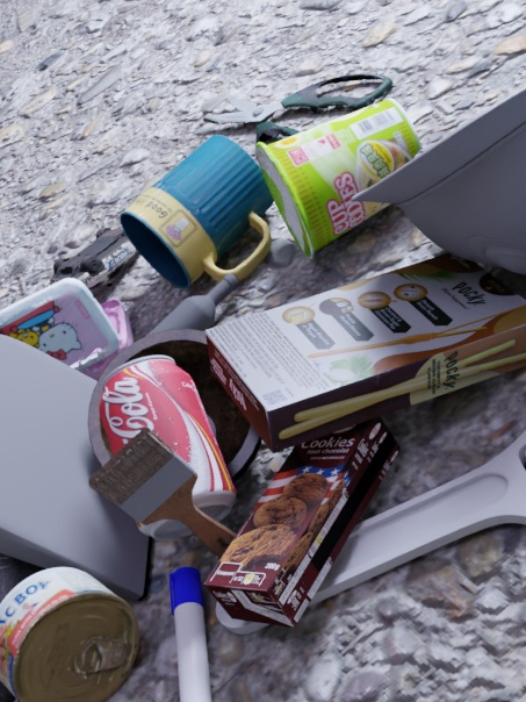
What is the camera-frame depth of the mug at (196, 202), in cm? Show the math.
Edges: (142, 257), (257, 163)
True span parallel to the image plane: about 12.4 cm
Span in the image = sqrt((257 - 142)^2 + (257 - 163)^2) = 149 px
Focal length: about 1070 px
Depth = focal length * true span / span in the image = 1070 * 12.4 / 149 = 89.0 cm
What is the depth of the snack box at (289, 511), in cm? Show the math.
Edges: (371, 421), (240, 623)
True span parallel to the image plane: about 14.5 cm
Span in the image = sqrt((371 - 240)^2 + (623 - 421)^2) = 241 px
Depth = focal length * true span / span in the image = 1070 * 14.5 / 241 = 64.4 cm
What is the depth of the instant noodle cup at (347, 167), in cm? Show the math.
Edges: (275, 203), (420, 144)
True span parallel to the image plane: about 12.1 cm
Span in the image = sqrt((420 - 275)^2 + (203 - 144)^2) = 157 px
Depth = focal length * true span / span in the image = 1070 * 12.1 / 157 = 82.5 cm
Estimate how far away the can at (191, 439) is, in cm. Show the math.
Edges: (112, 367), (189, 534)
True span parallel to the image plane: about 11.6 cm
Span in the image = sqrt((189 - 112)^2 + (534 - 367)^2) = 184 px
Depth = focal length * true span / span in the image = 1070 * 11.6 / 184 = 67.5 cm
